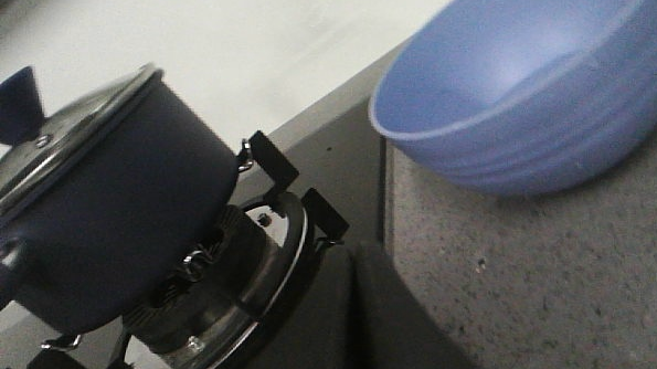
With col = int(2 * x / width), which index would the pot seen at (x=116, y=182) get, column 1 or column 0? column 0
If the camera pans right, does the blue bowl seen at (x=604, y=4) leave the frame later or earlier than whatever is at the centre right now? later
